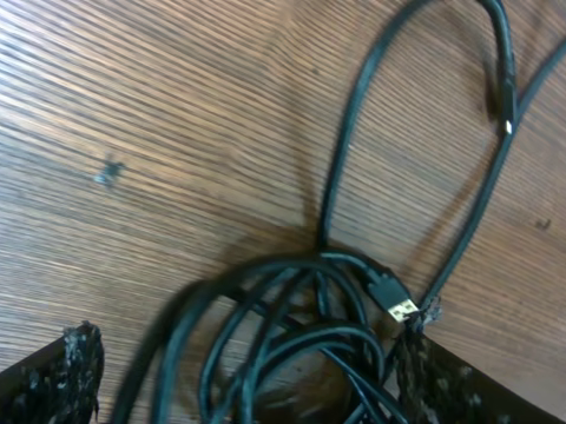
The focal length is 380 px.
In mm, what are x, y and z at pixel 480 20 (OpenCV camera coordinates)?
(89, -87, 179)

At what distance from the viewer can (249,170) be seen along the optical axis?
0.492 feet

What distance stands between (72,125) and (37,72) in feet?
0.061

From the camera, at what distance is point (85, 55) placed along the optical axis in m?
0.120

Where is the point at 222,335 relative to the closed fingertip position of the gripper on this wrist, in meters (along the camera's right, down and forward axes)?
(-0.018, 0.018, 0.063)

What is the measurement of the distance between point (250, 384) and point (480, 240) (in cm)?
14.0

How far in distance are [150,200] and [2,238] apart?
0.163 feet

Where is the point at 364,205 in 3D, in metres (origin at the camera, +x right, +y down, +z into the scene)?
(0.036, -0.003, 0.175)

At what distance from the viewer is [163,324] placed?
149 mm

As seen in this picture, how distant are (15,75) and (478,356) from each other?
0.261 meters

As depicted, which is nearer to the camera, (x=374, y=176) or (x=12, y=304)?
(x=12, y=304)

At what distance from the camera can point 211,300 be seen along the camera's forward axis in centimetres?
15.4

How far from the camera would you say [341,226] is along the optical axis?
173 millimetres

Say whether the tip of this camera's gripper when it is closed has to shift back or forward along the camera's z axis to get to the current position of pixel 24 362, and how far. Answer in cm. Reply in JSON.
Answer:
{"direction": "back", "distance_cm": 2.7}

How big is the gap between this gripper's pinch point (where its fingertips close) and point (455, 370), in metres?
0.045

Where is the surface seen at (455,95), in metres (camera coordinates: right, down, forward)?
(0.080, -0.054, 0.182)

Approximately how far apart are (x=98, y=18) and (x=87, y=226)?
0.228ft

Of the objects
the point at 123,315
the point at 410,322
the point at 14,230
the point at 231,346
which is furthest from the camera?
the point at 410,322

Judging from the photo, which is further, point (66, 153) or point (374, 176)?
point (374, 176)

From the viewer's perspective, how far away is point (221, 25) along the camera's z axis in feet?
0.441

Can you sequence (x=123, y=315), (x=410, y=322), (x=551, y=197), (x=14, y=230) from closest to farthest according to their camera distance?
(x=14, y=230) < (x=123, y=315) < (x=410, y=322) < (x=551, y=197)

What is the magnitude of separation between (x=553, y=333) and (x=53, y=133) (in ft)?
0.983

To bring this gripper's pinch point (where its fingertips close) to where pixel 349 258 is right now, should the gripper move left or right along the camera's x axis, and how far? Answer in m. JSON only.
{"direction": "right", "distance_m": 0.037}

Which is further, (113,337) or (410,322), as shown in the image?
(410,322)

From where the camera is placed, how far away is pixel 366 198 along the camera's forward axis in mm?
175

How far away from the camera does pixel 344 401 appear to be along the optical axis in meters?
0.196

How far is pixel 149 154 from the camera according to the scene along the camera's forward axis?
134 millimetres
